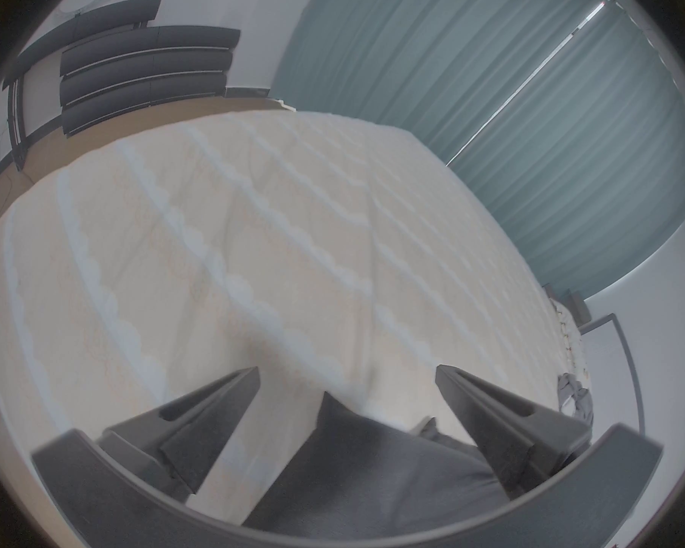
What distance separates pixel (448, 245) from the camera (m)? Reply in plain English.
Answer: The range from the camera to pixel (448, 245) is 0.33 m.
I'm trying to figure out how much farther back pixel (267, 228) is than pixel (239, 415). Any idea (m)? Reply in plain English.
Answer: Compared with pixel (239, 415), pixel (267, 228) is farther from the lens by 0.09 m.
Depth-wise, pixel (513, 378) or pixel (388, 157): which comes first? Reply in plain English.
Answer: Pixel (513, 378) and pixel (388, 157) differ in depth, and the closer of them is pixel (513, 378).
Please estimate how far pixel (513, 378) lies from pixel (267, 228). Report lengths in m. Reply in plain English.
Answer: The estimated distance from pixel (267, 228) to pixel (513, 378) is 0.43 m.
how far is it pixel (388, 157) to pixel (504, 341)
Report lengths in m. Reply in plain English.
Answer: Between pixel (388, 157) and pixel (504, 341), the distance is 0.47 m.
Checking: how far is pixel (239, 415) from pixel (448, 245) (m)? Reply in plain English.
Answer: The actual distance between pixel (239, 415) and pixel (448, 245) is close to 0.38 m.
